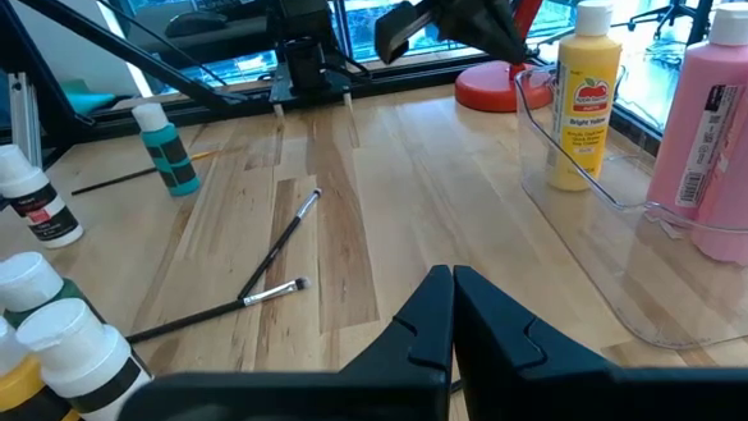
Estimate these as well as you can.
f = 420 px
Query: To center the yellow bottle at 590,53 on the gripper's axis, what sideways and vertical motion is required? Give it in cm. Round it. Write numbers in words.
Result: right thirteen centimetres, then up six centimetres
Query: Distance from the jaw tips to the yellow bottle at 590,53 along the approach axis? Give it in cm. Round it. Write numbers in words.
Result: twenty-five centimetres
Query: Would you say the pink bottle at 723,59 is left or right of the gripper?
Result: right
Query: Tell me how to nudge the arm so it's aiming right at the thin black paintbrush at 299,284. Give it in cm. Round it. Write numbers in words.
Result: left ten centimetres, then down twelve centimetres
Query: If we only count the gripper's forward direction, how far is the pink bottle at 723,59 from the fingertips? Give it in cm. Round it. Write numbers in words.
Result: twenty centimetres
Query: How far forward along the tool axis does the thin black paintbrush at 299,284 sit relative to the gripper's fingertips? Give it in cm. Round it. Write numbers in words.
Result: nineteen centimetres
